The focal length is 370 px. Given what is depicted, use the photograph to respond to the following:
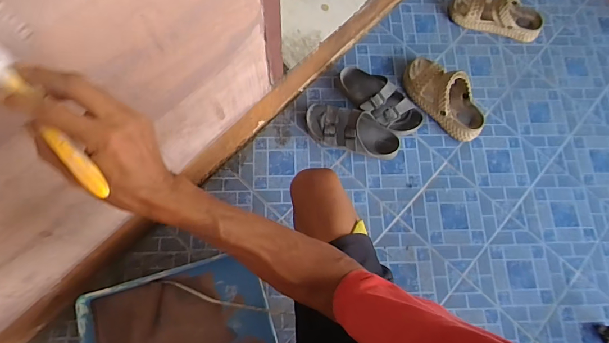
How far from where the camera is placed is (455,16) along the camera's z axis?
3.574 ft

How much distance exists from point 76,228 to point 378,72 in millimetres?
799

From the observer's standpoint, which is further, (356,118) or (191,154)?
(356,118)

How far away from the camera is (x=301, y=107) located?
0.978 metres

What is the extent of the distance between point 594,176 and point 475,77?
0.405 metres

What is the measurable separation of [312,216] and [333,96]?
1.463ft

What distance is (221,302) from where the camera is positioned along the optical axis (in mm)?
800

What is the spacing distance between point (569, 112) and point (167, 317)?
1.175 meters

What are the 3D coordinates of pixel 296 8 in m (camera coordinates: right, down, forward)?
(-0.019, -0.413, 0.942)

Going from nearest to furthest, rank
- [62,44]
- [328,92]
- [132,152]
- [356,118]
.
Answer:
[132,152], [62,44], [356,118], [328,92]

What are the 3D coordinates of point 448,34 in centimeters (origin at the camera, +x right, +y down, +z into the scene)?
(42.8, -40.8, 111.1)

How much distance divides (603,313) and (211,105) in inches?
40.98

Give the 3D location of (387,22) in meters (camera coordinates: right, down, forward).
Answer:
(0.244, -0.435, 1.090)

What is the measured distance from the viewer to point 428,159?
0.962m

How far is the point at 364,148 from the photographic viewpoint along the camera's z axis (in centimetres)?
91.0

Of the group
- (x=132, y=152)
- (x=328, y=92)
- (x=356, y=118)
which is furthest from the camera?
(x=328, y=92)

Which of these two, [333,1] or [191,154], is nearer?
[191,154]

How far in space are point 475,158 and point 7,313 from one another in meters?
1.057

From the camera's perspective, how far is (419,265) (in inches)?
34.77

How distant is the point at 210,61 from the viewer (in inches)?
24.26

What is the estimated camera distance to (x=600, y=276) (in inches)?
36.64

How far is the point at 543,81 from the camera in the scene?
105.5cm

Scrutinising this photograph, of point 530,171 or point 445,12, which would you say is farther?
point 445,12
